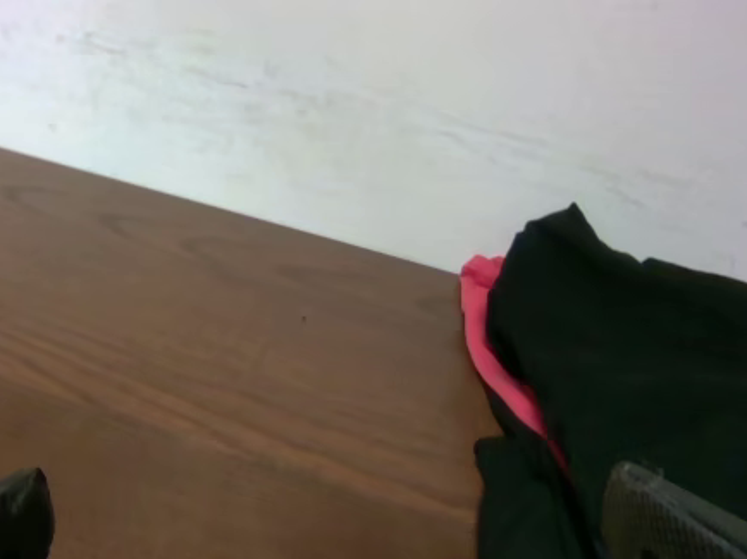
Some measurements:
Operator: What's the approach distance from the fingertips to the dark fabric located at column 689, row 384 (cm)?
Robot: ~27.6 cm
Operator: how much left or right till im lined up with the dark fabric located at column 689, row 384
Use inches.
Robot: right 10.5 in
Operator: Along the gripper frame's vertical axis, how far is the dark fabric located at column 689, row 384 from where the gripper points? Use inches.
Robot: down 5.9 in
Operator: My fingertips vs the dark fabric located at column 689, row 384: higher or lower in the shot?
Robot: lower
